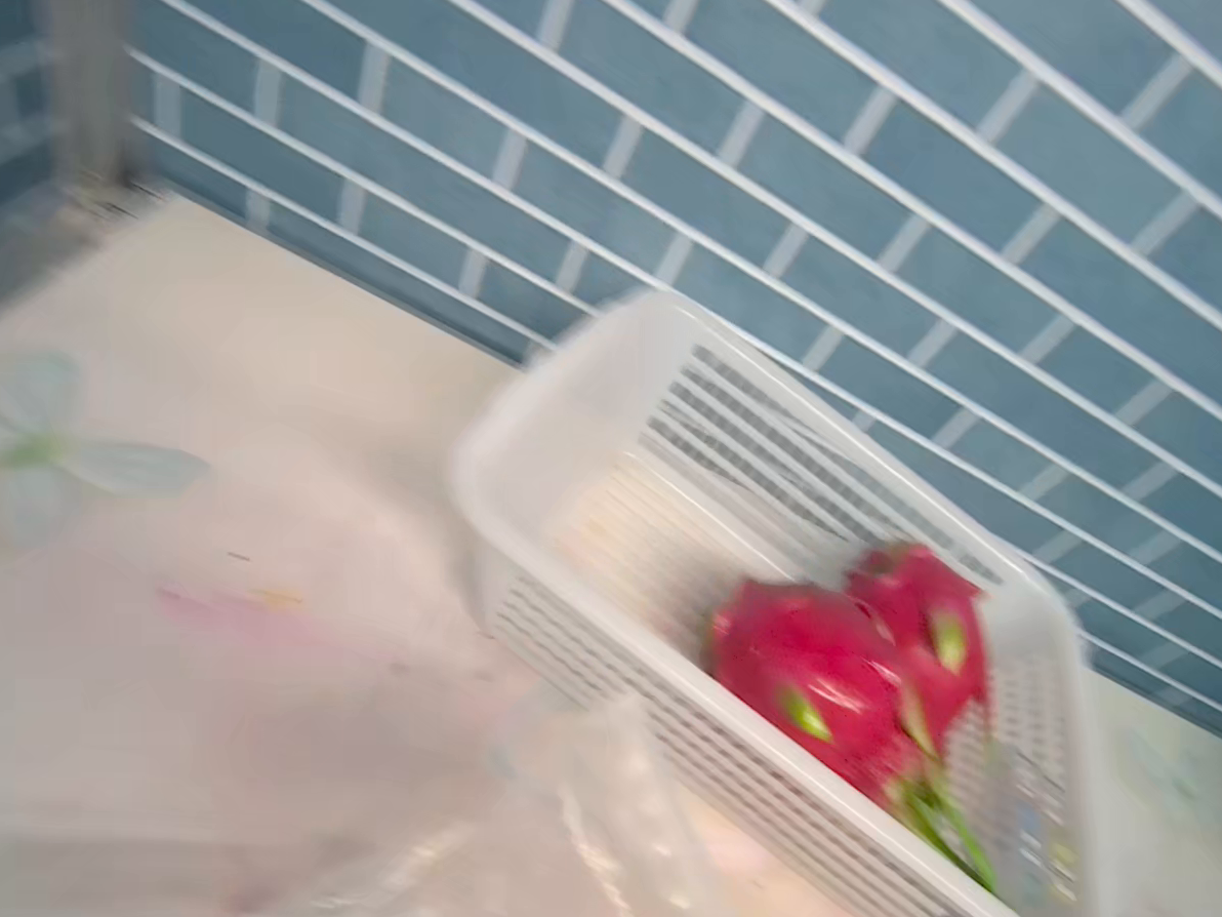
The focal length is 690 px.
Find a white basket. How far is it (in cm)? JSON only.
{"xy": [655, 470], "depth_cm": 49.7}
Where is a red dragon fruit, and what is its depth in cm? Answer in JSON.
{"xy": [908, 590], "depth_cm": 38.4}
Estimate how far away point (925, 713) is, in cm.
35.5
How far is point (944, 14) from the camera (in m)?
0.356
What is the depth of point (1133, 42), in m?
0.358
